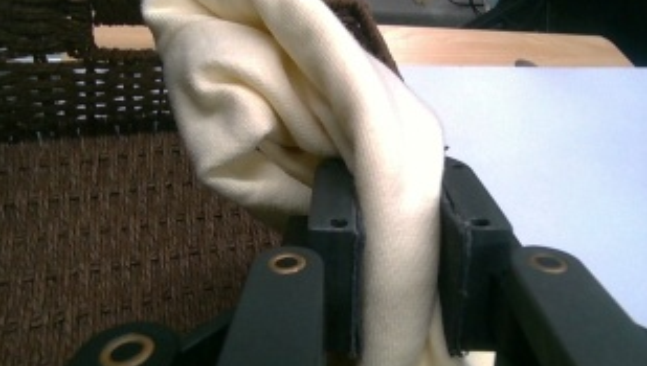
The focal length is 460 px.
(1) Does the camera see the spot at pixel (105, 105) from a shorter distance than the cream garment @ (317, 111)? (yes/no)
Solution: no
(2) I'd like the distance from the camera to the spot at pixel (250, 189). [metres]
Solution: 0.108 metres
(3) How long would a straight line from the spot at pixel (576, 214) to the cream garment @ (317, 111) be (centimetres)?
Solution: 41.7 centimetres
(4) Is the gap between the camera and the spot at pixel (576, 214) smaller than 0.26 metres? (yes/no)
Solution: no
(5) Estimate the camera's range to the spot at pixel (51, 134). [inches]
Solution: 12.5 inches
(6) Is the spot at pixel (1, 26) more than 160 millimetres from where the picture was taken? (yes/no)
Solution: yes
